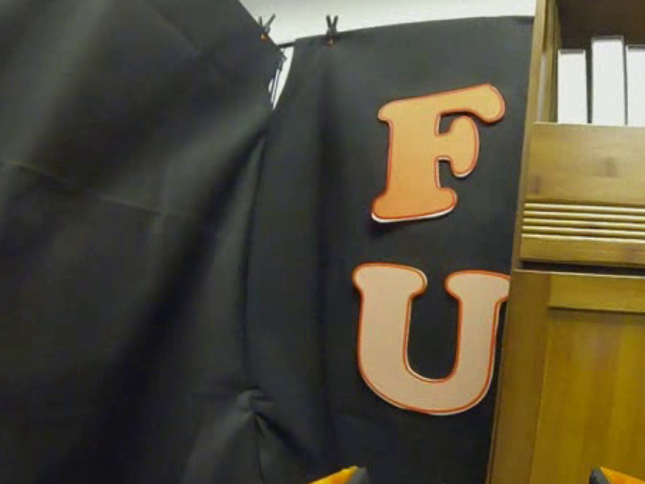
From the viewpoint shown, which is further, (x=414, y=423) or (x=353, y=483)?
(x=414, y=423)

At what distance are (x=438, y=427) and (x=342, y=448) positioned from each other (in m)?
0.236

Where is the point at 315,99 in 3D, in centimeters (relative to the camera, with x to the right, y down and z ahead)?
(-3.7, -39.7, 110.1)

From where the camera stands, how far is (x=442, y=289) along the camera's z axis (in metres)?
0.810

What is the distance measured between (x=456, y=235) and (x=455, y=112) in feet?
0.958

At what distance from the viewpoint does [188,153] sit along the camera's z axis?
2.880 ft

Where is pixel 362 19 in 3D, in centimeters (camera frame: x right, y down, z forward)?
(6.6, -74.5, 122.3)

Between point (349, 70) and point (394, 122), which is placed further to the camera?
point (349, 70)

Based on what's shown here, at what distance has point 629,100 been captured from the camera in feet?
1.357

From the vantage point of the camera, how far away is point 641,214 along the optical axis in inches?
12.15

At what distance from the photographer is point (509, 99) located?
80.9cm

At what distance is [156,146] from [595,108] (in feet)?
2.381

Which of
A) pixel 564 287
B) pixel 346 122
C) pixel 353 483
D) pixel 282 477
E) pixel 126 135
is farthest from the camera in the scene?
pixel 346 122

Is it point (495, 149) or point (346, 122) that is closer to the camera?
point (495, 149)

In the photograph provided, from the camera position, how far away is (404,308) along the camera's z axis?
33.49 inches

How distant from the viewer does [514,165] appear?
2.531ft

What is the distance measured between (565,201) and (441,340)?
1.690 ft

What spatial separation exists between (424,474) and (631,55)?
2.989 feet

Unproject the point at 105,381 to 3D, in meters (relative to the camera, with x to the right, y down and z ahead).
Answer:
(-0.372, 0.238, 0.653)

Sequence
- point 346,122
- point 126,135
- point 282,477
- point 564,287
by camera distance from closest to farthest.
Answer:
1. point 564,287
2. point 126,135
3. point 282,477
4. point 346,122

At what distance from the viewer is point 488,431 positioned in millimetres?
736

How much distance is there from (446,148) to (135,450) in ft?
2.830

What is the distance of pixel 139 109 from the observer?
756 millimetres
